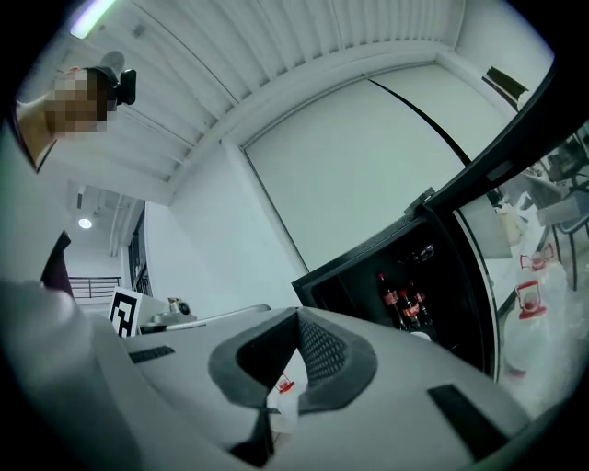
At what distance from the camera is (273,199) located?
124.1 centimetres

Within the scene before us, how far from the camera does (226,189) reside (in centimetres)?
121.3

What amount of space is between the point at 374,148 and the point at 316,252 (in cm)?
104.7

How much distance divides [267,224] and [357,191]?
75.7 centimetres

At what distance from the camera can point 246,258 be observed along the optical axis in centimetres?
107.8

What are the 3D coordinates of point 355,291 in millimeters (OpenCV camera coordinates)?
(251, 236, 529)

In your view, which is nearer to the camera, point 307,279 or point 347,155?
point 307,279

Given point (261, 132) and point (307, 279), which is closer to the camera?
point (307, 279)

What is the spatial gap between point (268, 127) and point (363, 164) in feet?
3.619

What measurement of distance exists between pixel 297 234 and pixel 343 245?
1.246ft

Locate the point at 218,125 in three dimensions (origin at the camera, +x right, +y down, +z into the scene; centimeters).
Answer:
(-87.5, -124.3, 122.0)

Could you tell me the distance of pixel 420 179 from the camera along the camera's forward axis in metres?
0.876

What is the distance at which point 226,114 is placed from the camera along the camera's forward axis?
1192 millimetres

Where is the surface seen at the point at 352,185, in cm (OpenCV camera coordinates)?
(45.9, -40.1, 104.9)

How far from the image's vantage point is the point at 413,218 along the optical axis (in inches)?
9.91

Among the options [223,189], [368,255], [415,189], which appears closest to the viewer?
[368,255]

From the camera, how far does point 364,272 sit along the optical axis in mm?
529

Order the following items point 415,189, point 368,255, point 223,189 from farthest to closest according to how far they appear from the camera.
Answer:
point 223,189, point 415,189, point 368,255

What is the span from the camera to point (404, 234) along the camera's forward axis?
0.858ft

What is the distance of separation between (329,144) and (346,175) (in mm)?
361

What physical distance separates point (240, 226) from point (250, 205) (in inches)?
7.75

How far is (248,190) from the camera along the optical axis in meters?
1.121
